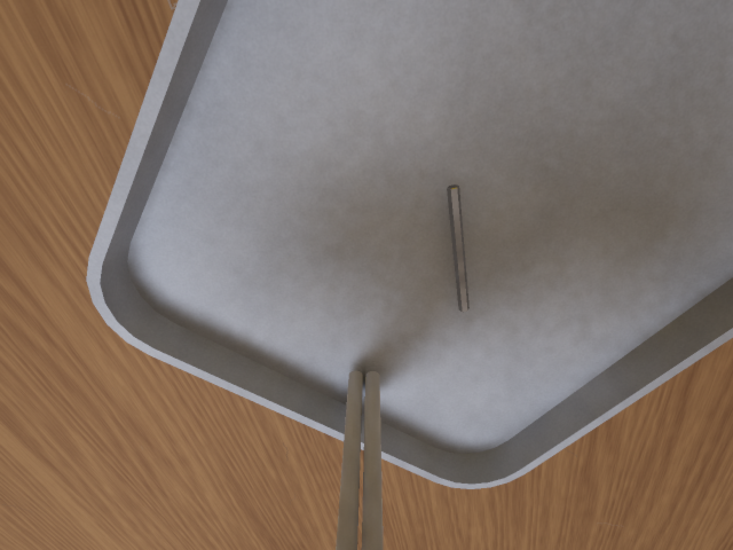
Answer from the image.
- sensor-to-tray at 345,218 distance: 109 mm
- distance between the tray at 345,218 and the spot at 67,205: 84 mm
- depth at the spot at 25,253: 119 mm
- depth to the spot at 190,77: 88 mm
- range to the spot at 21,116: 99 mm
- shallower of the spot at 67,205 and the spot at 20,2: the spot at 20,2
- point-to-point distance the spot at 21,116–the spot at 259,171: 65 mm
